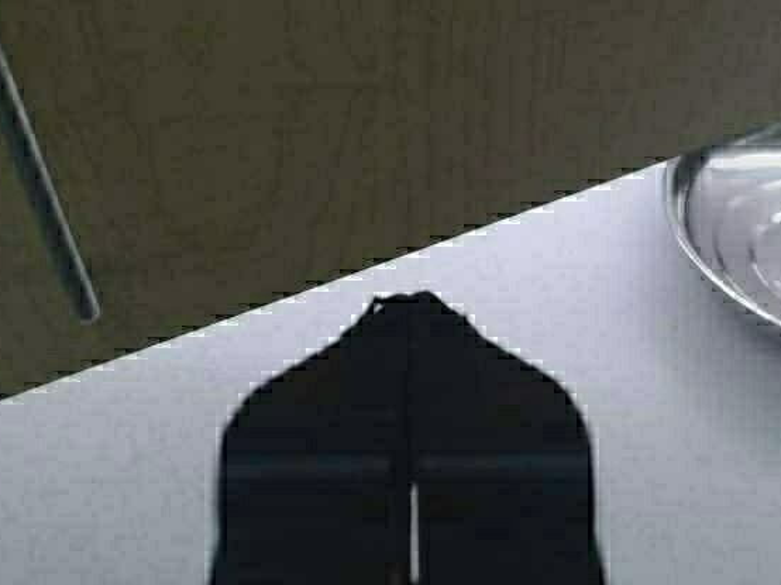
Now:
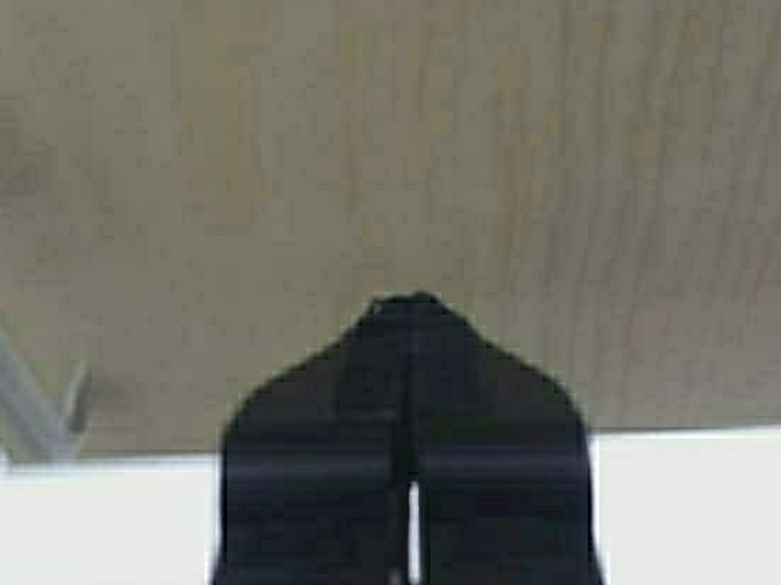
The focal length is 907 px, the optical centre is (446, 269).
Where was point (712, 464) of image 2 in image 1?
[562, 272]
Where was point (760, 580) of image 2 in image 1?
[602, 349]
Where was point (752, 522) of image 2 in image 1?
[594, 310]
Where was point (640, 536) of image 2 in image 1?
[504, 326]
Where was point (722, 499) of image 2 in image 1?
[570, 296]
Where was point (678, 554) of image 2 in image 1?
[536, 337]
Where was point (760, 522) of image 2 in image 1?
[601, 310]
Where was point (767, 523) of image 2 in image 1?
[607, 310]
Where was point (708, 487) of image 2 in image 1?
[559, 288]
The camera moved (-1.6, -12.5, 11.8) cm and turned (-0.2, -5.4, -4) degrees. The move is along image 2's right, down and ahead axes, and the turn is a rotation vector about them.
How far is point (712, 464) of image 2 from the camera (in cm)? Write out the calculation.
In image 1: (562, 272)
Lens distortion: small
Corrected for the turn = (562, 272) rotated by (0.2, 5.4, 4) degrees = (650, 280)
Disparity in y = 280 − 464 = -184 px
Pixels from centre = 280 − 269 = 11 px
Depth = (focal length × move down − pixels from centre × move ahead) ÷ disparity = (907 × (-12.5) − 11 × 11.8) ÷ (-184) = (-11337.5 − 129.8) ÷ (-184) = -11467.3 ÷ (-184) = 62.3 cm
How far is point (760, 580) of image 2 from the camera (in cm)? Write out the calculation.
In image 1: (602, 349)
Lens distortion: small
Corrected for the turn = (602, 349) rotated by (0.2, 5.4, 4) degrees = (686, 361)
Disparity in y = 361 − 580 = -219 px
Pixels from centre = 361 − 269 = 92 px
Depth = (focal length × move down − pixels from centre × move ahead) ÷ disparity = (907 × (-12.5) − 92 × 11.8) ÷ (-219) = (-11337.5 − 1085.6) ÷ (-219) = -12423.1 ÷ (-219) = 56.7 cm
